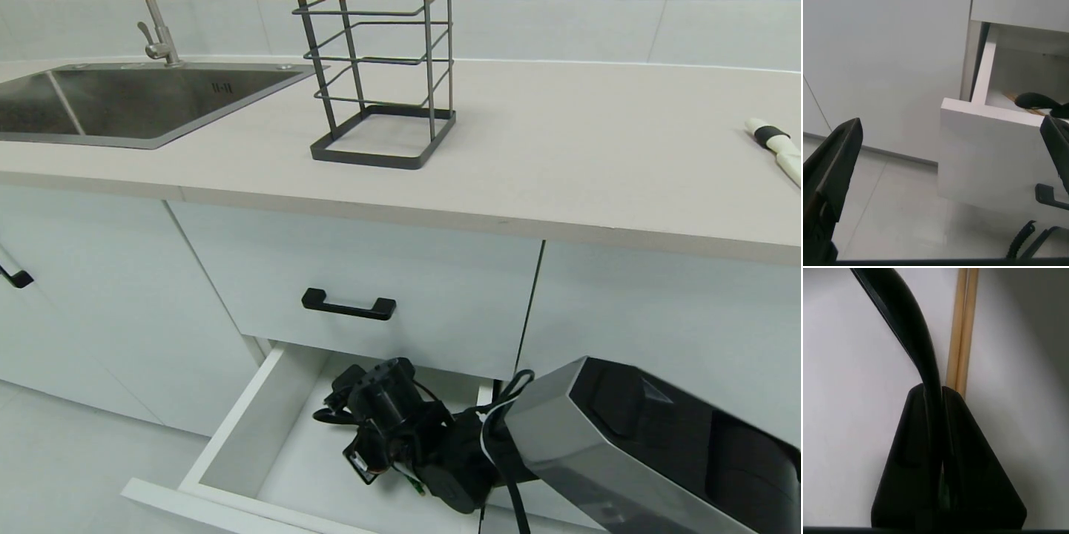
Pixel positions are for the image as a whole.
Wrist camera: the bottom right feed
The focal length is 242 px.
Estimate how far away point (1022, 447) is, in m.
0.168
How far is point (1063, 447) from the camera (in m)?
0.167
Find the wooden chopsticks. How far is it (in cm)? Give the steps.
Location: (965, 319)
Edge pixels: (951, 330), (971, 332)
Apparent span = sqrt((971 - 951)^2 + (332 - 330)^2) = 20 px
Physical span: about 1.5 cm
Depth = focal length * physical span / apparent span = 242 * 1.5 / 20 = 18.1 cm
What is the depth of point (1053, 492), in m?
0.164
